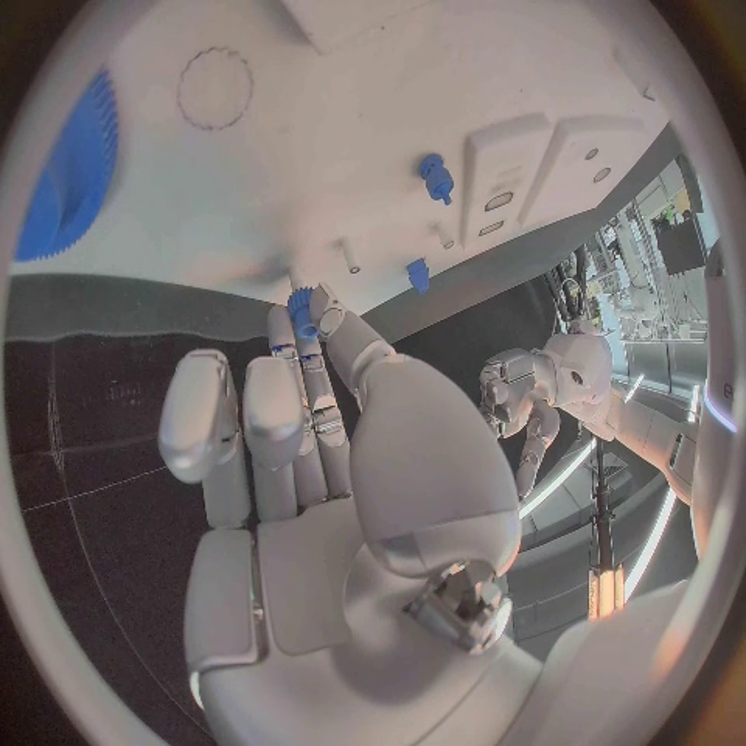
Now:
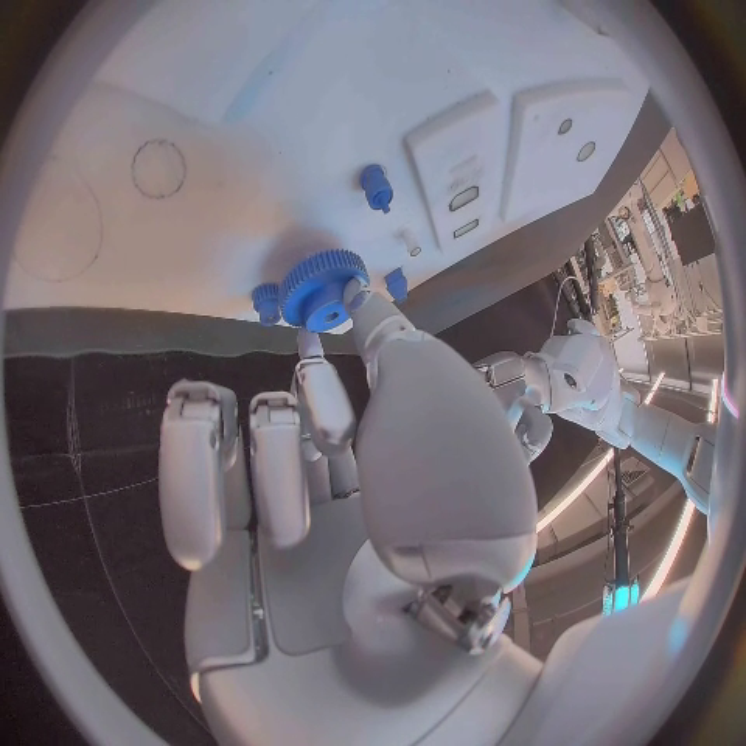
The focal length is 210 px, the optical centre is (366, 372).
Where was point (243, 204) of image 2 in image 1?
[298, 162]
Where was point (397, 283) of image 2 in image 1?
[419, 273]
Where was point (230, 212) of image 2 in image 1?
[282, 168]
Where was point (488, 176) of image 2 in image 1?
[523, 185]
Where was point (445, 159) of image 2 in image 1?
[497, 164]
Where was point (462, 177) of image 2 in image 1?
[504, 183]
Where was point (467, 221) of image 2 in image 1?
[494, 221]
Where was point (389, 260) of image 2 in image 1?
[416, 249]
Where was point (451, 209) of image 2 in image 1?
[486, 209]
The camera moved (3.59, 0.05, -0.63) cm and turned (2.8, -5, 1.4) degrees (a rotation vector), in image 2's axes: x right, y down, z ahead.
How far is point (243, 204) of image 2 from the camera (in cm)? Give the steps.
Match in image 1: (298, 162)
Lens distortion: too large to triangulate
Depth by eye ≈ 7.7 cm
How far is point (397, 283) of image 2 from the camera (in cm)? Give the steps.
Match in image 1: (419, 273)
Lens distortion: too large to triangulate
Depth by eye ≈ 19.4 cm
